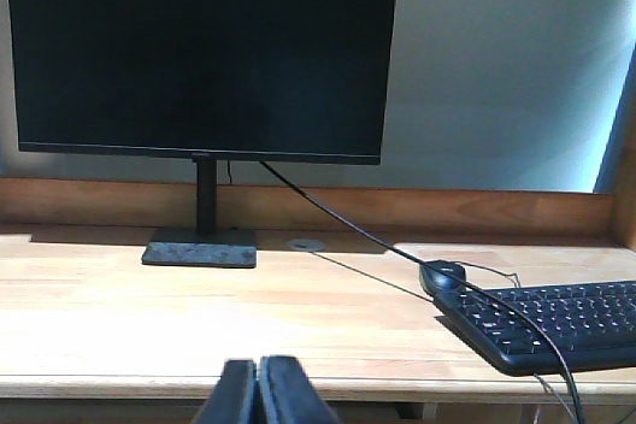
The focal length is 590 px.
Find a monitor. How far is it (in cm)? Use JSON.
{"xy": [201, 66], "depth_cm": 86.3}
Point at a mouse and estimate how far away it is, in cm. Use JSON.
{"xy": [441, 275], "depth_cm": 83.5}
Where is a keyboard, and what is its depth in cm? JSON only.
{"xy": [561, 325], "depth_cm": 69.3}
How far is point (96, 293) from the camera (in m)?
0.791
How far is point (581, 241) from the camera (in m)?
1.120
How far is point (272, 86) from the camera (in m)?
0.876
